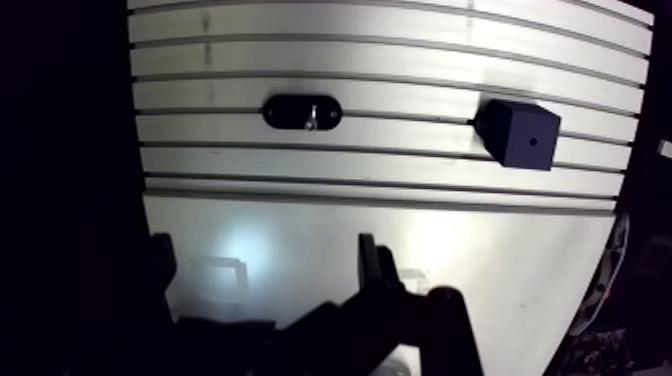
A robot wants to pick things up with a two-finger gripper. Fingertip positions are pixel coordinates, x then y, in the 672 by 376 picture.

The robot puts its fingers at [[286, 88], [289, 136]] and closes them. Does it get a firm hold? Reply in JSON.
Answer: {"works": true}

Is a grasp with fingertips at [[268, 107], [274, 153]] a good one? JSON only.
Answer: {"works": false, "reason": "finger_hits_object"}

